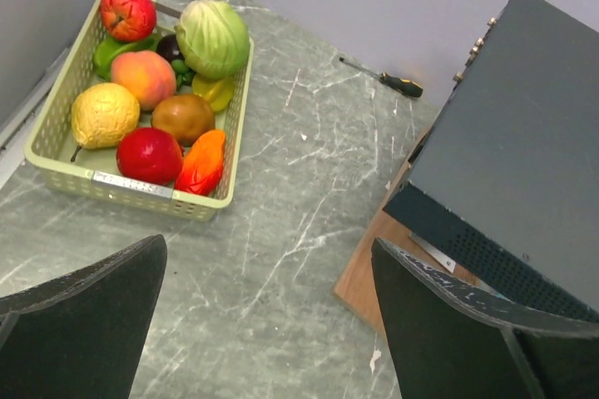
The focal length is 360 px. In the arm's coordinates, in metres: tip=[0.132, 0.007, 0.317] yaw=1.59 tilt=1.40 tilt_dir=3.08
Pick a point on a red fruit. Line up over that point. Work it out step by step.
Red fruit: at (150, 157)
Spot straight below the gripper: (159, 336)
Error right in the picture ≈ -0.050 m
Error up in the picture ≈ 0.181 m
Picture right, in the arm's axes = (cos(yaw), sin(yaw)) = (cos(1.59), sin(1.59)) = (-0.019, 1.000)
Picture up, in the arm's axes = (-sin(yaw), cos(yaw)) = (-1.000, -0.019)
Move = error right × picture right + error up × picture up = -0.050 × (-0.019, 1.000) + 0.181 × (-1.000, -0.019) = (-0.180, -0.053) m
New position = tip + move = (0.132, 0.007) + (-0.180, -0.053) = (-0.048, -0.046) m
Length of the move = √((-0.180)² + (-0.053)²) = 0.188 m
Lined up before moving (within 0.02 m)? 0.188 ≥ 0.02, so no
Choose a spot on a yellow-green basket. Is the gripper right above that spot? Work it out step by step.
Yellow-green basket: at (88, 178)
Spot straight below the gripper: (159, 336)
Error right in the picture ≈ -0.102 m
Error up in the picture ≈ 0.133 m
Picture right, in the arm's axes = (cos(yaw), sin(yaw)) = (cos(1.59), sin(1.59)) = (-0.019, 1.000)
Picture up, in the arm's axes = (-sin(yaw), cos(yaw)) = (-1.000, -0.019)
Move = error right × picture right + error up × picture up = -0.102 × (-0.019, 1.000) + 0.133 × (-1.000, -0.019) = (-0.131, -0.105) m
New position = tip + move = (0.132, 0.007) + (-0.131, -0.105) = (0.001, -0.098) m
Length of the move = √((-0.131)² + (-0.105)²) = 0.168 m
Lined up (within 0.02 m)? 0.168 ≥ 0.02, so no
